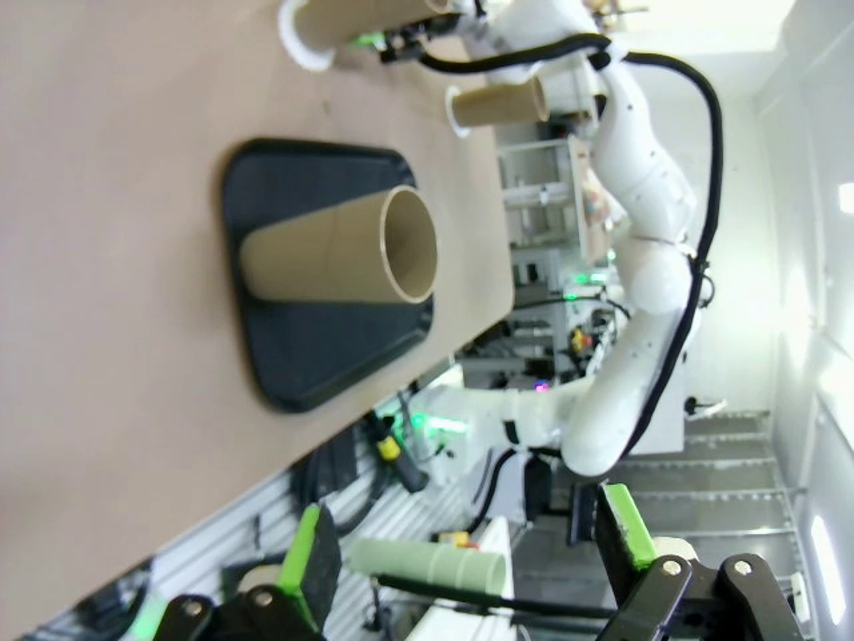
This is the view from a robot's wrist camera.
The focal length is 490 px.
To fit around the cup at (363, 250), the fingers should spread 73 millimeters.
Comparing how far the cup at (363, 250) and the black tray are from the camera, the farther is the black tray.
